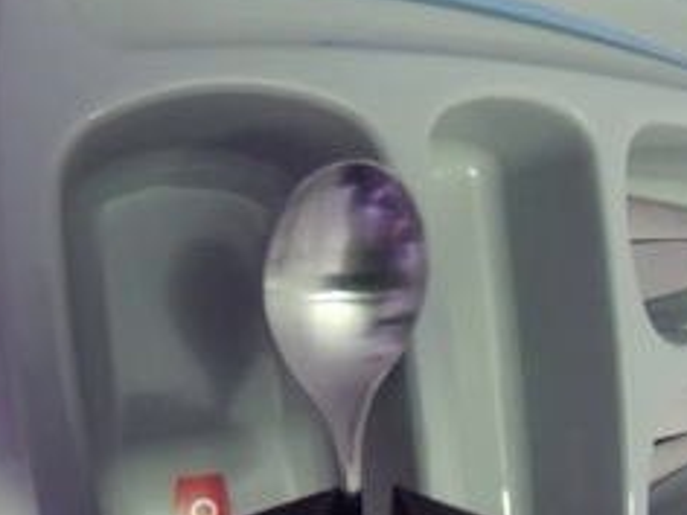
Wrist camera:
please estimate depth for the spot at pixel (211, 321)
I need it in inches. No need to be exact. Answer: 5 inches
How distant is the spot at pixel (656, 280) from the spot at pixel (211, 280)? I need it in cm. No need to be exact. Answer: 15 centimetres
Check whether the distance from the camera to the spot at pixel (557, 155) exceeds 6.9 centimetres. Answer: Yep
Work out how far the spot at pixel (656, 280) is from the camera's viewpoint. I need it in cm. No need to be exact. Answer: 21 centimetres
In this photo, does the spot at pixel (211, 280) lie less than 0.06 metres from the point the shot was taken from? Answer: Nope
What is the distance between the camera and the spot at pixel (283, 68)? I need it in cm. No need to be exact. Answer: 12 centimetres
